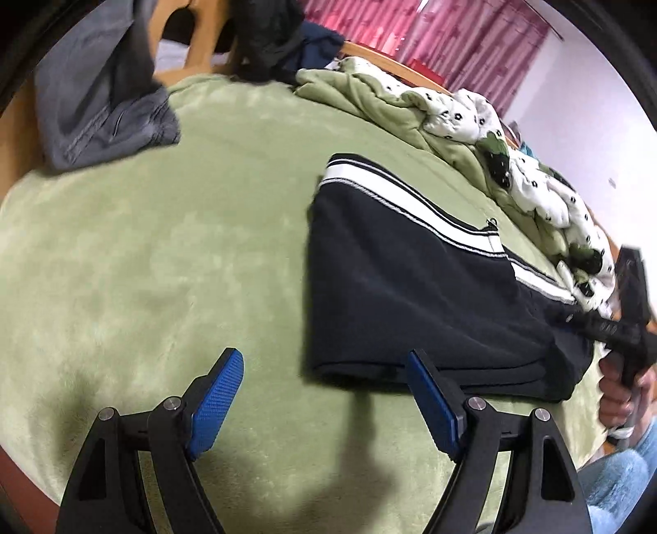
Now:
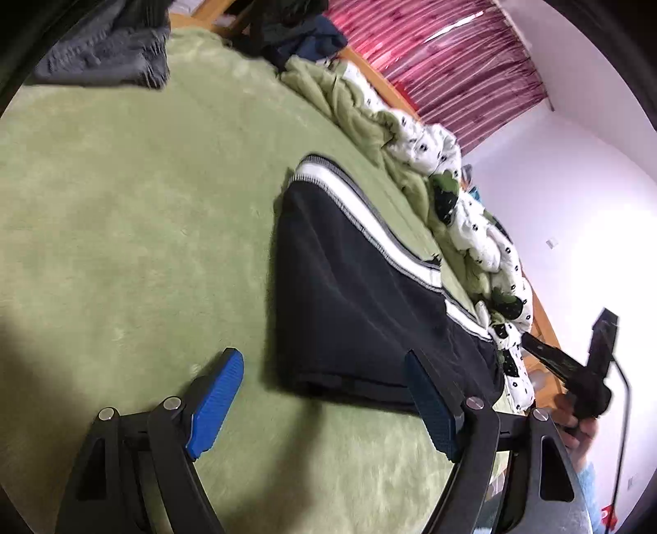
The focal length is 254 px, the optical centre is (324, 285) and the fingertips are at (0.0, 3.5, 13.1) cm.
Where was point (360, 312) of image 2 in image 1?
[401, 298]
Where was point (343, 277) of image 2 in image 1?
[384, 267]
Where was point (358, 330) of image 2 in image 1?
[399, 317]
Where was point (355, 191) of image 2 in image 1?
[388, 178]
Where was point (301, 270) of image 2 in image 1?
[328, 269]
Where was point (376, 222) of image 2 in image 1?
[420, 203]
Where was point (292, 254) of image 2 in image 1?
[320, 255]
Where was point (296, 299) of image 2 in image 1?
[325, 296]
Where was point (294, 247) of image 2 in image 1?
[321, 248]
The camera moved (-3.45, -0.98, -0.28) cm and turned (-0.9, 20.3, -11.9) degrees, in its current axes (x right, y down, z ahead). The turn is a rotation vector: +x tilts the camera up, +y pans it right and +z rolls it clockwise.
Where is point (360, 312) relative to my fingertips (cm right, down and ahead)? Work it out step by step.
In image 1: (401, 298)
Lens distortion: small
Without the rotation = (401, 298) rotated by (0.9, -20.3, 11.9) degrees = (306, 299)
Parallax in x = 306 - 360 = -54 px
Pixels from centre = 306 - 324 = -18 px
Depth = (focal length * move right - pixels from centre * move ahead) / parallax = (254 * (-3.45) - (-18) * (-0.28)) / (-54) = (-876.3 - 5.04) / (-54) = -881.34 / (-54) = 16.3 cm
Right of the camera = (x - centre x) * depth / focal length = (360 - 324) * 16.3 / 254 = 2.3 cm
Down from the camera = (y - centre y) * depth / focal length = (312 - 285) * 16.3 / 254 = 1.7 cm
Offset = (right, down, depth) - fingertips = (2.3, 1.7, 16.3) - (0.0, 3.5, 13.1) = (2.3, -1.8, 3.2) cm
Would the fingertips close on that exact spot? no
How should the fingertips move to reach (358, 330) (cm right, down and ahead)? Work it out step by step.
In image 1: (399, 317)
Lens distortion: small
Without the rotation = (399, 317) rotated by (0.9, -20.3, 11.9) degrees = (300, 317)
Parallax in x = 300 - 358 = -58 px
Pixels from centre = 300 - 324 = -24 px
Depth = (focal length * move right - pixels from centre * move ahead) / parallax = (254 * (-3.45) - (-24) * (-0.28)) / (-58) = (-876.3 - 6.72) / (-58) = -883.02 / (-58) = 15.2 cm
Right of the camera = (x - centre x) * depth / focal length = (358 - 324) * 15.2 / 254 = 2.0 cm
Down from the camera = (y - centre y) * depth / focal length = (330 - 285) * 15.2 / 254 = 2.7 cm
Offset = (right, down, depth) - fingertips = (2.0, 2.7, 15.2) - (0.0, 3.5, 13.1) = (2.0, -0.8, 2.1) cm
Would the fingertips close on that exact spot? no
